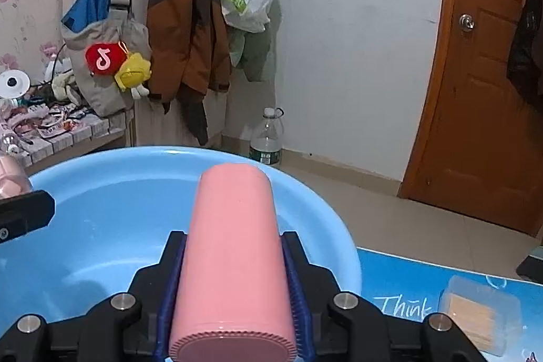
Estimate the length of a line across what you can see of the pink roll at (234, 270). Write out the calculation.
Actual size: about 3.2 cm
Endpoints: (180, 277), (284, 265)
Size in pixels = sqrt((284 - 180)^2 + (277 - 265)^2) = 105 px
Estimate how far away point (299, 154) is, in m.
1.629
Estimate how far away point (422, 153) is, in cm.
132.1
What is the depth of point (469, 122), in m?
1.161
